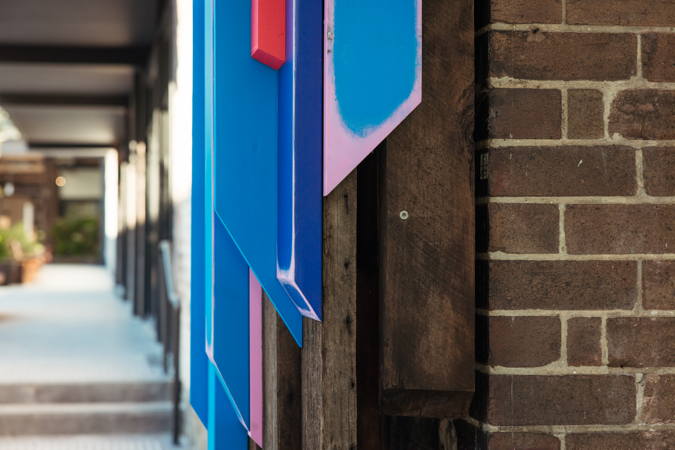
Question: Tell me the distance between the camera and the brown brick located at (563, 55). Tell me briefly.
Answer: 1.39 meters, roughly.

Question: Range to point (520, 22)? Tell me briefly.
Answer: About 1.38 meters from the camera.

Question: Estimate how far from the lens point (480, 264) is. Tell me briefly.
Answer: It's roughly 1.39 meters from the lens.

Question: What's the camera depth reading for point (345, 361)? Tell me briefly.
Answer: 1.36 meters or so.

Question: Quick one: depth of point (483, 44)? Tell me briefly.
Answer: Roughly 1.40 meters from the viewpoint.

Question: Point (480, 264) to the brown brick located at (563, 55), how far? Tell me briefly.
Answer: Estimated: 0.35 meters.

